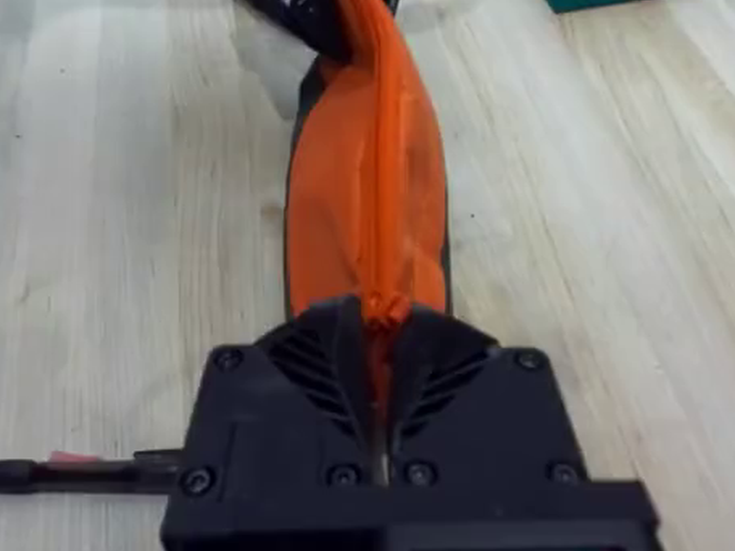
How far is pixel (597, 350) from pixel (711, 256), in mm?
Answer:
roughly 94 millimetres
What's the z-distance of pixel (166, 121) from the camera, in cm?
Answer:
roughly 36.0 centimetres
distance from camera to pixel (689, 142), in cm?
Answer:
roughly 36.5 centimetres
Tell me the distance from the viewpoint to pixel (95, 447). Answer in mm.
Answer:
roughly 261 millimetres
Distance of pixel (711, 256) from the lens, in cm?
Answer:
roughly 32.1 centimetres
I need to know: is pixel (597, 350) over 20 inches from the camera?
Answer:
no
